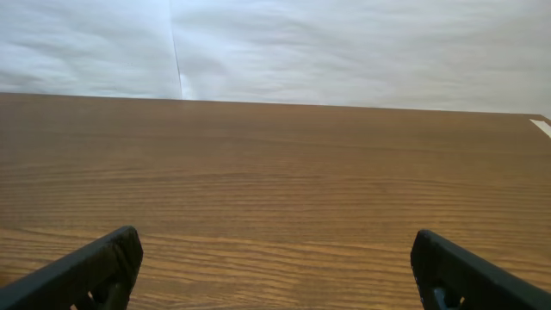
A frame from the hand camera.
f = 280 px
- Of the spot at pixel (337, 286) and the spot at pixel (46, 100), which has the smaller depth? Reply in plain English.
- When the spot at pixel (337, 286) and the spot at pixel (46, 100) are compared by distance to the camera, the closer is the spot at pixel (337, 286).
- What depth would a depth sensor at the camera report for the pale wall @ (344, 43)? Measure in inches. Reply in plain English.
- The camera is separated from the pale wall @ (344, 43) by 22.1 inches.
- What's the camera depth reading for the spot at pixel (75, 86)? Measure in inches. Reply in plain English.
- In camera coordinates, the spot at pixel (75, 86) has a depth of 25.2 inches.
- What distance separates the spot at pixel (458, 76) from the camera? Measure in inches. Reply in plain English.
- Looking through the camera, the spot at pixel (458, 76) is about 23.1 inches away.
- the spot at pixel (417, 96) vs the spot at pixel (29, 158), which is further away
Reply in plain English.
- Comparing how far the spot at pixel (417, 96) and the spot at pixel (29, 158) are from the camera, the farther is the spot at pixel (417, 96).
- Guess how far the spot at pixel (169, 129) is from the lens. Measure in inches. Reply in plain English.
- The camera's distance to the spot at pixel (169, 129) comes out to 20.7 inches.
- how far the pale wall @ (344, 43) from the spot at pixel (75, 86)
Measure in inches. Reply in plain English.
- The Euclidean distance from the pale wall @ (344, 43) to the spot at pixel (75, 86) measures 23.8 inches.
